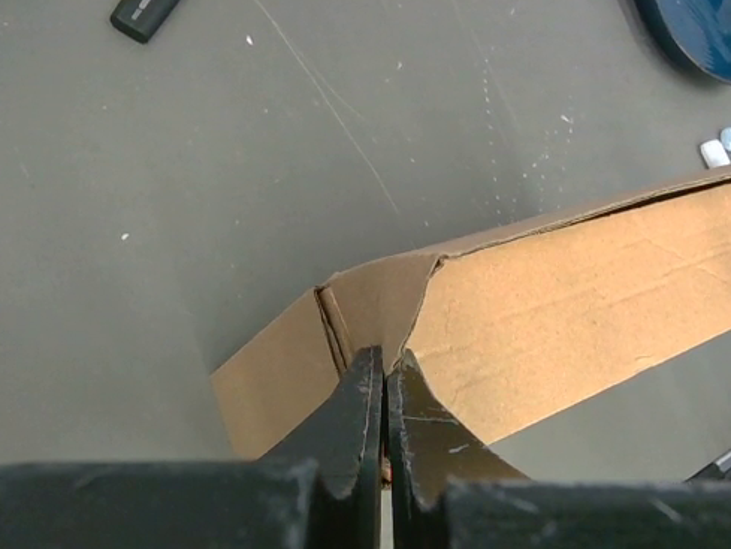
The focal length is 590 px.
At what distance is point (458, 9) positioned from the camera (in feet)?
1.578

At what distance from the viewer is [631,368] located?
20.4 centimetres

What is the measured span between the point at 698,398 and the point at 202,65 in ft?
1.515

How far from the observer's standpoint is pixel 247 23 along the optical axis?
39.5 centimetres

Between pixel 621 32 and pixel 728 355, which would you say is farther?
pixel 621 32

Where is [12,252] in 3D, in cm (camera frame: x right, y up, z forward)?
(-18.0, 1.1, 30.1)

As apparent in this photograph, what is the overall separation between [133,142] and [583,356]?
0.274 meters

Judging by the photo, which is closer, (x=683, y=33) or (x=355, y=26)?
(x=355, y=26)

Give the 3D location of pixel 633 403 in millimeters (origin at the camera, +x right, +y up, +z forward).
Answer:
(209, -100, 446)

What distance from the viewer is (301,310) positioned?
17.4 cm

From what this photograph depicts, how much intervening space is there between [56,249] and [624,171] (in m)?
0.450

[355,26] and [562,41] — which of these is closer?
[355,26]

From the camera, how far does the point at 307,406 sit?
0.617 feet

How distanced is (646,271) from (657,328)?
0.022 metres

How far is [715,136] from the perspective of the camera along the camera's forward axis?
58.7 centimetres

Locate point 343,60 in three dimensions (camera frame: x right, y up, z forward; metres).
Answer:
(-0.016, 0.152, 0.419)

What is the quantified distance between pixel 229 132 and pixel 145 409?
0.173 meters

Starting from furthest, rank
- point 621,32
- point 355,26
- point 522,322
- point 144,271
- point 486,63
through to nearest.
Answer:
1. point 621,32
2. point 486,63
3. point 355,26
4. point 144,271
5. point 522,322

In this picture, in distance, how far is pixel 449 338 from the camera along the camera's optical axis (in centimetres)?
17.4

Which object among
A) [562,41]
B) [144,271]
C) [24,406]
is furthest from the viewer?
[562,41]

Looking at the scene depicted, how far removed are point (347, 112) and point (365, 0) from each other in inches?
3.97

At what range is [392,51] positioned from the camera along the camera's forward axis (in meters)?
0.440

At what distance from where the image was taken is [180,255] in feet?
1.099
